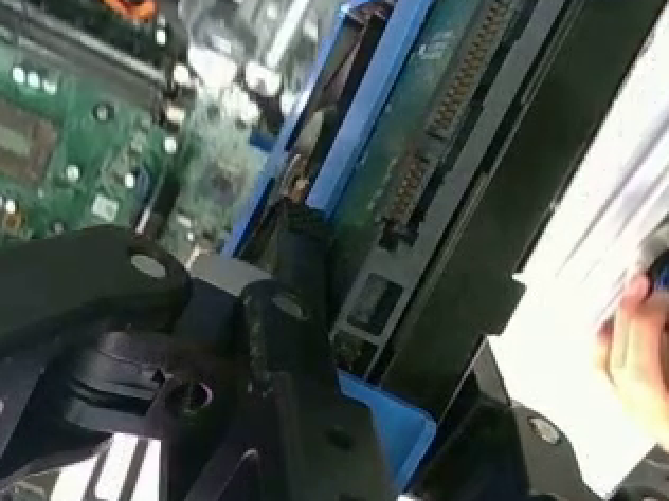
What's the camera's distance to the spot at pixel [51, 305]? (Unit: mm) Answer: Approx. 93 mm
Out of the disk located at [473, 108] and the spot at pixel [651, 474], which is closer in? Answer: The disk located at [473, 108]
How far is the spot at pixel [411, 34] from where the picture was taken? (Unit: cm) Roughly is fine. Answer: Approx. 16 cm
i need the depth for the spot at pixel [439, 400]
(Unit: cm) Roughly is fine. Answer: Approx. 12 cm
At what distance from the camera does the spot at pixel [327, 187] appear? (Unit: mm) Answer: Approx. 160 mm
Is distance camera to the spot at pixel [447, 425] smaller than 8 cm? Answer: No
